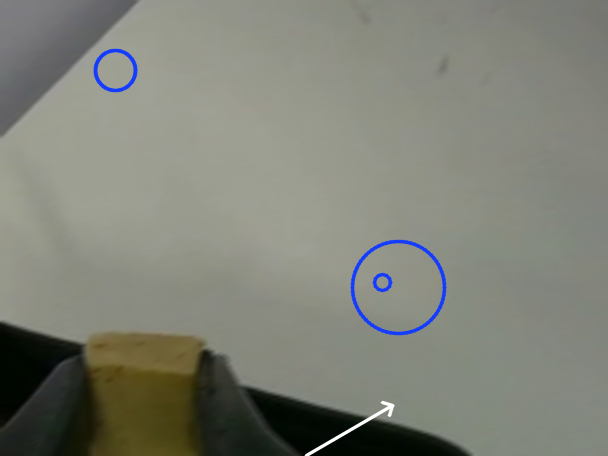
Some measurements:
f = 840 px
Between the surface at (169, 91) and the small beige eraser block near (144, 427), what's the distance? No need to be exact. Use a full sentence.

The 3D distance between the surface at (169, 91) and the small beige eraser block near (144, 427) comes to 286 millimeters.

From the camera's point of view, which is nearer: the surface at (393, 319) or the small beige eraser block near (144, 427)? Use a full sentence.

In the comparison between the surface at (393, 319) and the small beige eraser block near (144, 427), the closer to the camera is the small beige eraser block near (144, 427).

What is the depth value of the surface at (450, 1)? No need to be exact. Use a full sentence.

The surface at (450, 1) has a depth from the camera of 367 millimeters.

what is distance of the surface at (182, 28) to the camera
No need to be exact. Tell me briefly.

The surface at (182, 28) is at a depth of 424 millimeters.

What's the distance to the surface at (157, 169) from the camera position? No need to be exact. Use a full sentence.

The z-distance from the camera to the surface at (157, 169) is 380 millimeters.

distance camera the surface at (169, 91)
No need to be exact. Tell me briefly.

The depth of the surface at (169, 91) is 403 millimeters.

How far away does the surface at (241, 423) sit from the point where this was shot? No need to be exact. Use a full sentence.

The estimated depth of the surface at (241, 423) from the camera is 108 millimeters.

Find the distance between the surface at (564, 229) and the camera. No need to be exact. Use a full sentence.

The estimated depth of the surface at (564, 229) from the camera is 295 millimeters.

